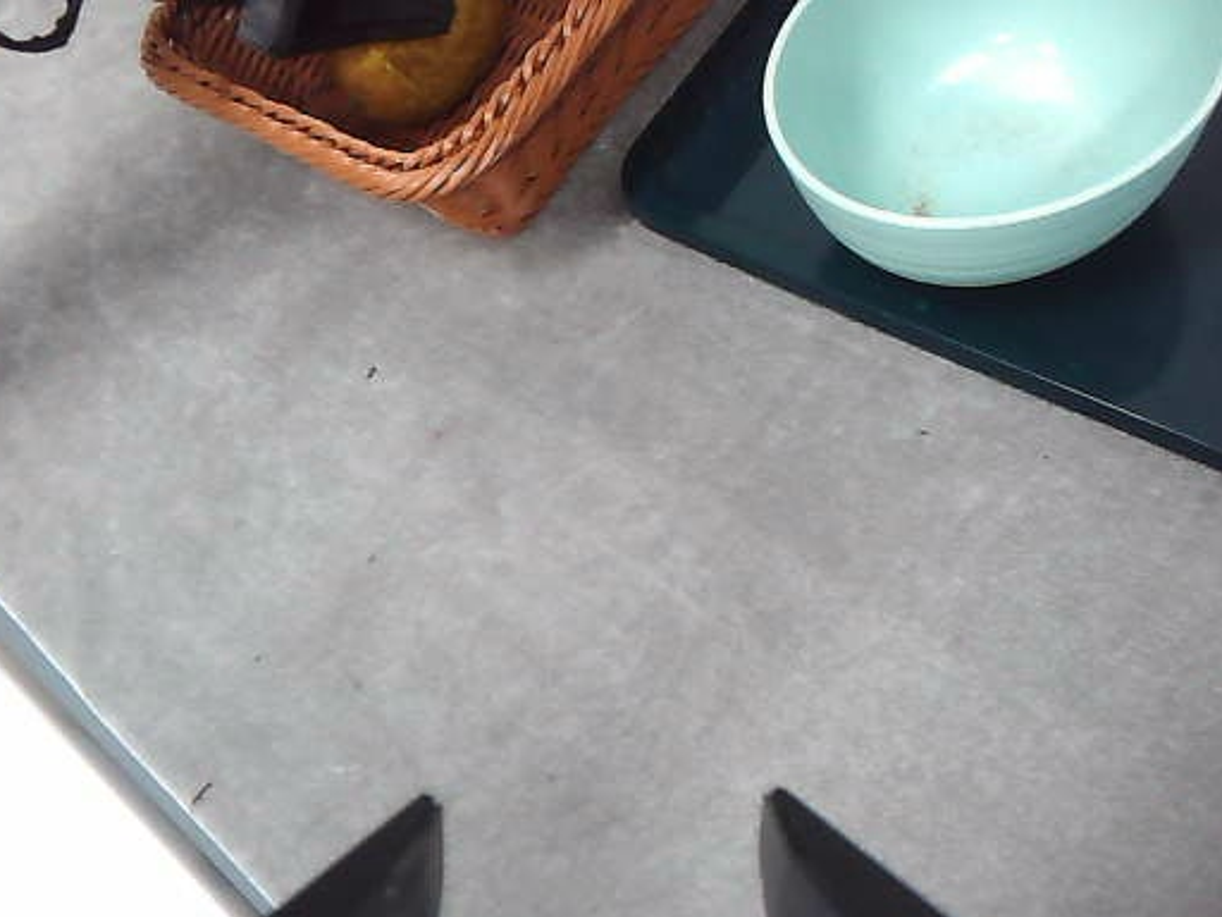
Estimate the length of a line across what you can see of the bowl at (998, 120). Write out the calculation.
True span ≈ 10.4 cm
Edges: (774, 144), (1194, 144)
Span in the image = 1194 − 774 = 420 px
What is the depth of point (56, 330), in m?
0.46
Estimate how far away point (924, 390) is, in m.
0.32
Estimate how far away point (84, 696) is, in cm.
37.7
